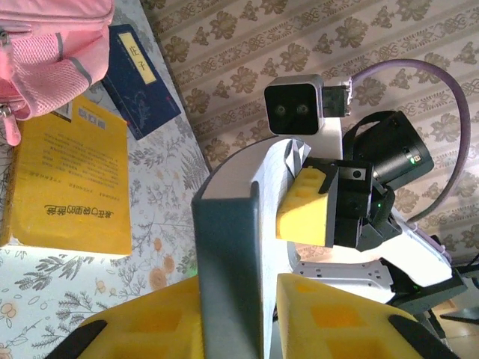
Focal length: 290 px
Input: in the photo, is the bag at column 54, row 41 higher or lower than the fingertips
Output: The bag at column 54, row 41 is higher in the photo.
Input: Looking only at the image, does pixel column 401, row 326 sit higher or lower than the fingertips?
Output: In the image, pixel column 401, row 326 appears lower than the fingertips.
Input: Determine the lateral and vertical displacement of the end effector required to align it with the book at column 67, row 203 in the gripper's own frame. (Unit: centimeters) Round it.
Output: Shift 19 cm to the left and 9 cm down.
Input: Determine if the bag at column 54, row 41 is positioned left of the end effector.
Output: Yes.
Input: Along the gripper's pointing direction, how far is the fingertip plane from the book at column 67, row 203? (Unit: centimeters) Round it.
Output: Approx. 20 cm.
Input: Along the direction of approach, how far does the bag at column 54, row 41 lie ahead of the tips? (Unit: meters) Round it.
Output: About 0.26 m, forward only.
